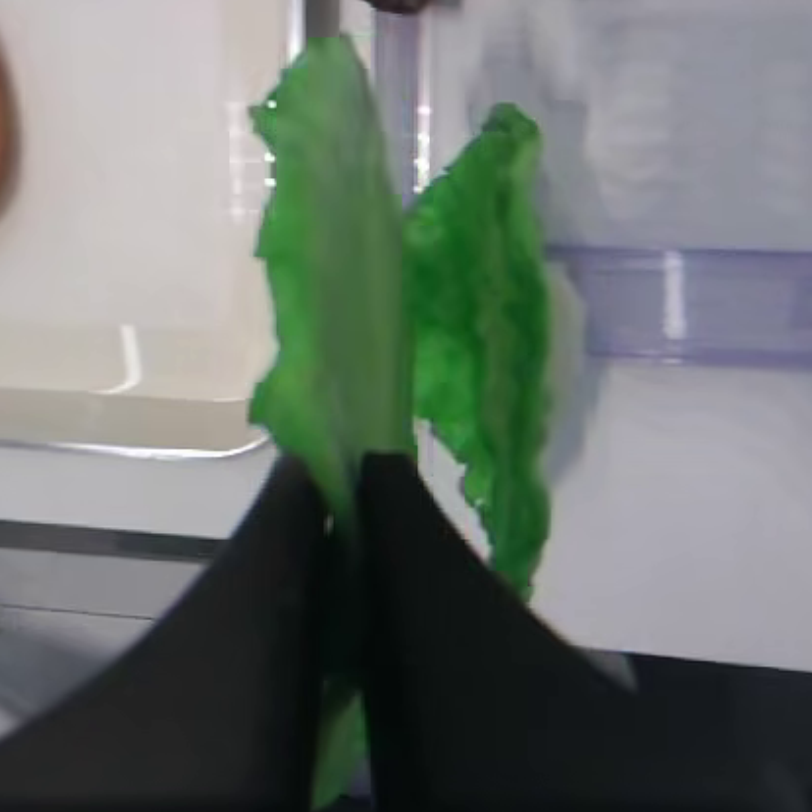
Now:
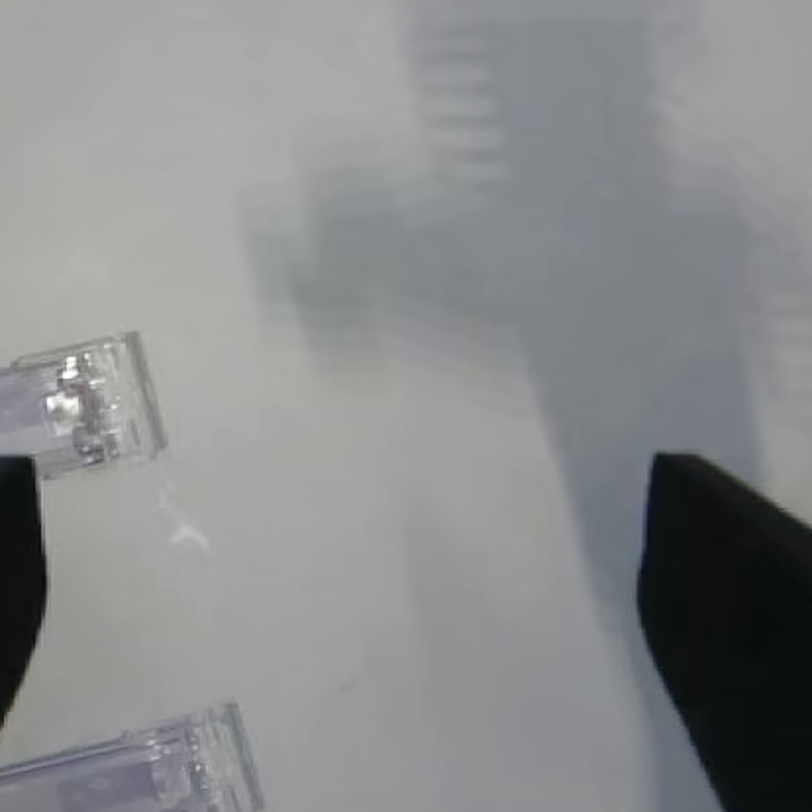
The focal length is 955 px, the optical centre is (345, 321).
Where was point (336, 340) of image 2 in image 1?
out of view
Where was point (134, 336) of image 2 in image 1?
out of view
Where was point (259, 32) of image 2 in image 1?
out of view
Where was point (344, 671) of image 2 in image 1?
out of view
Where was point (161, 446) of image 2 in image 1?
out of view
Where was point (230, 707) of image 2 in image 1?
out of view
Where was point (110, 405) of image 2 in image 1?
out of view
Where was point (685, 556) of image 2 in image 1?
on the gripper
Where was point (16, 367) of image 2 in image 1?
out of view
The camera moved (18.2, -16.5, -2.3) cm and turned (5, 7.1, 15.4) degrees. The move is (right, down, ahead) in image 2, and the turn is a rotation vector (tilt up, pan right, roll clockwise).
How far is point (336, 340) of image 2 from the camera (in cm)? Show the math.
Same point in image 1: out of view, so can't triangulate
Depth ≈ 29.2 cm
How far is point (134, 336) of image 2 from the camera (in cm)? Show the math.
Same point in image 1: out of view, so can't triangulate
Depth ≈ 29.0 cm
